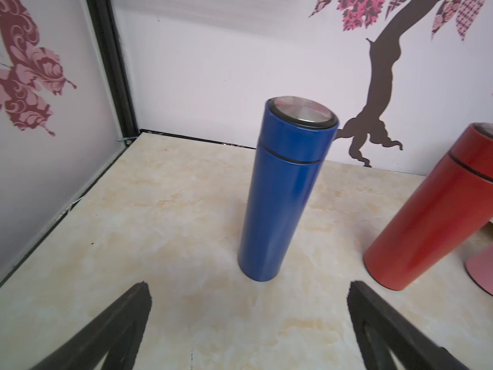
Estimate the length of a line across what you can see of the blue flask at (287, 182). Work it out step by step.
True size ≈ 21.8 cm
Endpoints: (268, 280), (305, 98)
Size in pixels = sqrt((305 - 268)^2 + (280 - 98)^2) = 186 px
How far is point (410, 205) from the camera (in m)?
0.255
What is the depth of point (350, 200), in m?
0.434
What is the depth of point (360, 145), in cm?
54.3
